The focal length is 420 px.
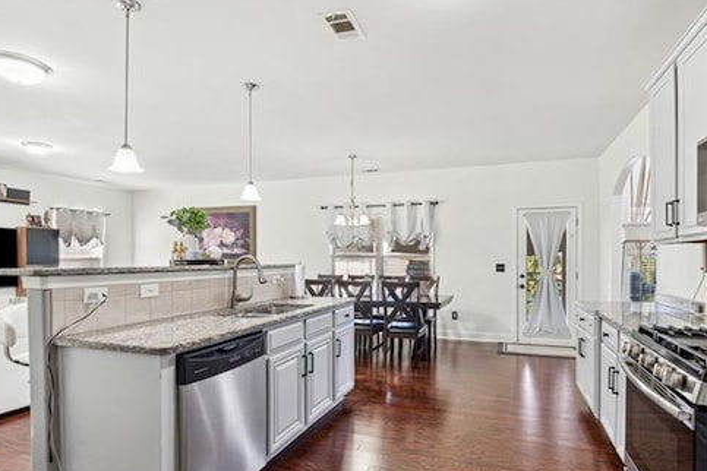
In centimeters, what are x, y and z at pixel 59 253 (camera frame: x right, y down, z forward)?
(-479, 33, 721)

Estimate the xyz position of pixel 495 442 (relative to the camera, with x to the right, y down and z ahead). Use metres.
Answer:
(0.95, 1.39, 2.68)

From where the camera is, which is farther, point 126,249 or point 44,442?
point 126,249

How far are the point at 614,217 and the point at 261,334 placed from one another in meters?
4.48

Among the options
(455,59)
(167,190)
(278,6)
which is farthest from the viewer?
(167,190)

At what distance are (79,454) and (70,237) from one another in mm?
6777

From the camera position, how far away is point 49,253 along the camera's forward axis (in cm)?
697

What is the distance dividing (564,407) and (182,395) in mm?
2972

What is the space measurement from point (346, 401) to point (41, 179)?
6.63 meters

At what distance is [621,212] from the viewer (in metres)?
4.83

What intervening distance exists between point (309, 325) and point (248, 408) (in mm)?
769

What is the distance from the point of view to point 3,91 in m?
3.78

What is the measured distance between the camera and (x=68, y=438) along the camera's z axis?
188 centimetres

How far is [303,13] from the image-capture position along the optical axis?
245cm

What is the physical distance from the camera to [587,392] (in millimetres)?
2947

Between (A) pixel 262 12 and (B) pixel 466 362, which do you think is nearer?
(A) pixel 262 12

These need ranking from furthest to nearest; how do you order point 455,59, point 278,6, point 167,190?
1. point 167,190
2. point 455,59
3. point 278,6

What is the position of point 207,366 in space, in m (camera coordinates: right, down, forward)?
(-0.64, 0.58, 1.87)

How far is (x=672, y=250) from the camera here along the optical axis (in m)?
3.03

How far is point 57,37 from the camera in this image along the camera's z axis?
2824mm

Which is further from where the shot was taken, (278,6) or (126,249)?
(126,249)

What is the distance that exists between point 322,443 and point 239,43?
2.66m

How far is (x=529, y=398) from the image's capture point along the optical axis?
11.5ft
